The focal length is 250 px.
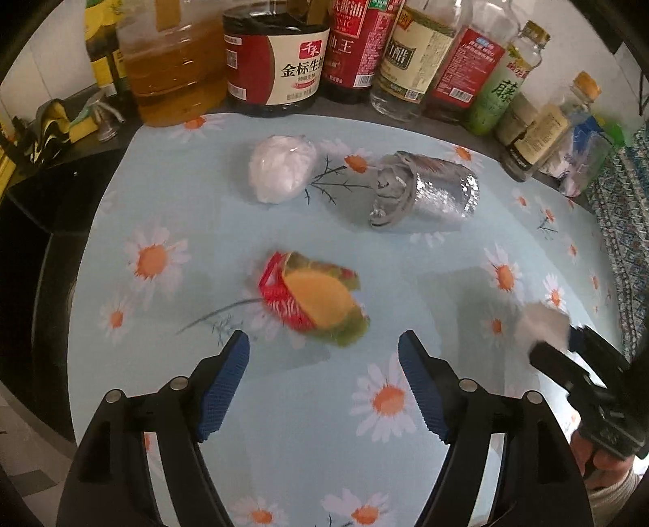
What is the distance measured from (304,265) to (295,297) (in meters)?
0.022

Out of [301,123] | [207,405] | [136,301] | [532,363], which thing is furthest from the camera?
[301,123]

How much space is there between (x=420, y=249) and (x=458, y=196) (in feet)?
0.180

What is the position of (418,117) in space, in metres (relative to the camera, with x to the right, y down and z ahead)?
(0.114, -0.188, 0.251)

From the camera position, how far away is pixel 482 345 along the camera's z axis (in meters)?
0.170

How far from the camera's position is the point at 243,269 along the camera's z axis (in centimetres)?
16.2

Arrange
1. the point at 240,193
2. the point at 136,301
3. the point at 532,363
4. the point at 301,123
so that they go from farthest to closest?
1. the point at 301,123
2. the point at 240,193
3. the point at 136,301
4. the point at 532,363

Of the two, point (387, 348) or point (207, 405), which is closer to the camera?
point (207, 405)

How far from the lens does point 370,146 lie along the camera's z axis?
0.217 metres

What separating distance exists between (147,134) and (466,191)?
30.5 centimetres

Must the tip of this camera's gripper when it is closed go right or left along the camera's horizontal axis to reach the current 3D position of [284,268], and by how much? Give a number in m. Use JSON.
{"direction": "left", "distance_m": 0.024}

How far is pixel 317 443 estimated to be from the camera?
0.132 metres

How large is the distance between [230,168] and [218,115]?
0.084 metres

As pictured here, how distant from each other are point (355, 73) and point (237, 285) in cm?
23.1

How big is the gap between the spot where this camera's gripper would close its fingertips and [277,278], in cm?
4.5

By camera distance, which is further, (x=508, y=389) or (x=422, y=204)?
(x=508, y=389)

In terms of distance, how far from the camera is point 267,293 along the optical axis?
14.4 centimetres

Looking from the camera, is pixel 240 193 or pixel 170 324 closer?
pixel 170 324

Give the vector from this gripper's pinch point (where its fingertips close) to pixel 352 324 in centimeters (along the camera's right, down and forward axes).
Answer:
(1.5, -0.5, 0.7)

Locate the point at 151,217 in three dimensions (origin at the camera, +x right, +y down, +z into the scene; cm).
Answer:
(-13.9, -4.3, 16.2)

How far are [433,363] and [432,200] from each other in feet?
0.312

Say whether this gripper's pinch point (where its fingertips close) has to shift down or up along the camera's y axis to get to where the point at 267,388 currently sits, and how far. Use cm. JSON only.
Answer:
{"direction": "down", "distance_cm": 3.8}

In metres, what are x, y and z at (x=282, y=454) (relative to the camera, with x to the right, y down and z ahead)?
(-0.028, 0.116, 0.126)

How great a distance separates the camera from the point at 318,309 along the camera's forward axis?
139 mm

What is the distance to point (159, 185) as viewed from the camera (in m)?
0.172

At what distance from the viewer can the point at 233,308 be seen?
0.500ft

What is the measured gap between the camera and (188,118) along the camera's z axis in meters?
0.197
